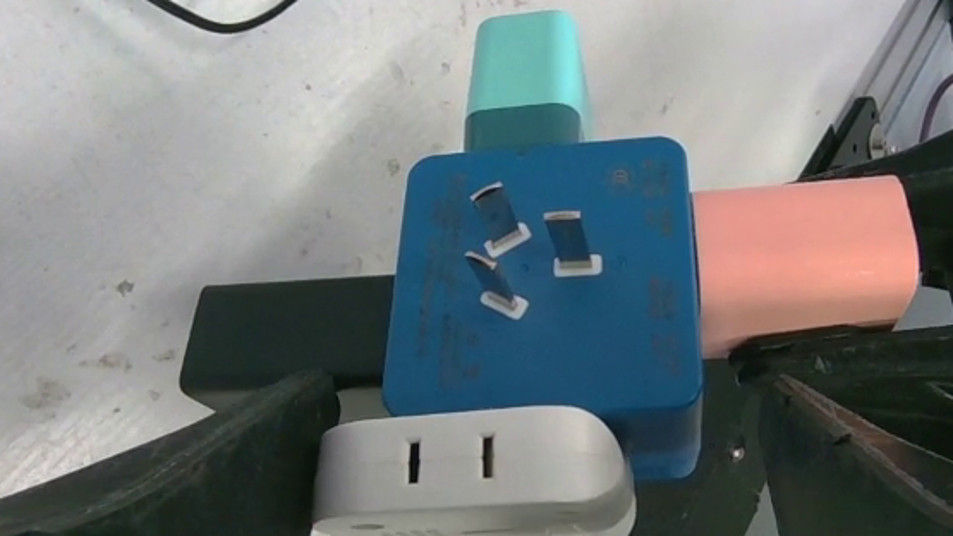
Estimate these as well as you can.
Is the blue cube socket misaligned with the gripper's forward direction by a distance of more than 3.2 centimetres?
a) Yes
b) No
b
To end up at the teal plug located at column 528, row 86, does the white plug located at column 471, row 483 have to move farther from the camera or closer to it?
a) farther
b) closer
a
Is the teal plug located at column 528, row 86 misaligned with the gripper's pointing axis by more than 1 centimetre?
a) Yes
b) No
a
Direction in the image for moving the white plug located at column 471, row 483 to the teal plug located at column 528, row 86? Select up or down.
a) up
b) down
a
